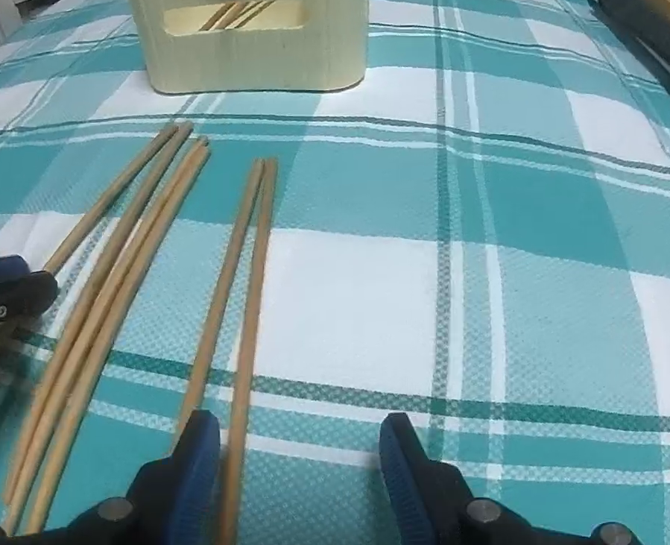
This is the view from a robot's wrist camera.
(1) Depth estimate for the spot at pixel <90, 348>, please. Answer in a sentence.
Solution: The range from the camera to the spot at pixel <90, 348> is 7 inches.
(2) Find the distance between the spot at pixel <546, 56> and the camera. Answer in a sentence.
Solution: Measured from the camera, the spot at pixel <546, 56> is 14 inches away.
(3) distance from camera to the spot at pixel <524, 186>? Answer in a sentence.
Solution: From where the picture was taken, the spot at pixel <524, 186> is about 9 inches away.
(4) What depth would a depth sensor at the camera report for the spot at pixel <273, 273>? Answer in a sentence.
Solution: Along the camera's viewing axis, the spot at pixel <273, 273> is 8 inches out.
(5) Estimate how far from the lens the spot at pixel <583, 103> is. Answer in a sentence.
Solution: In this image, the depth of the spot at pixel <583, 103> is roughly 12 inches.
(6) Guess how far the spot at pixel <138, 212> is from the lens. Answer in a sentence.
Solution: The distance from the camera to the spot at pixel <138, 212> comes out to 9 inches.
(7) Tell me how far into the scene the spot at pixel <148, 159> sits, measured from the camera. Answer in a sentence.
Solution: The camera sees the spot at pixel <148, 159> at a depth of 10 inches.
